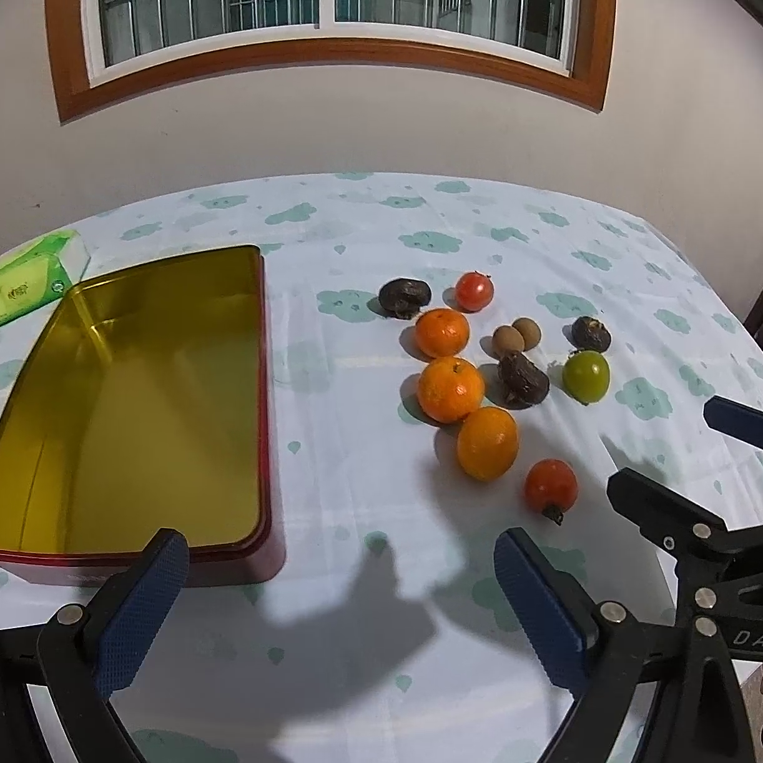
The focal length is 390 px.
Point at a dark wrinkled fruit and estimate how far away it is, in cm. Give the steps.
Pixel: (401, 298)
Endpoints: (378, 299), (431, 299)
Size in the image = 431 − 378 = 53 px
True size ≈ 4.0 cm
Distance from the camera = focal length × true size ÷ size in the image = 390 × 4.0 ÷ 53 = 29.4 cm
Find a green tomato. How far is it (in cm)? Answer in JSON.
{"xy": [585, 372], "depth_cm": 22.3}
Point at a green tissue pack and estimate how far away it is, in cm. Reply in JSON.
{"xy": [34, 273], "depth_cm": 29.5}
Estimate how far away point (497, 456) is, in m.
0.19
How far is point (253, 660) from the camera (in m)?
0.15
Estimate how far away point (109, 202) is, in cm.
86.4
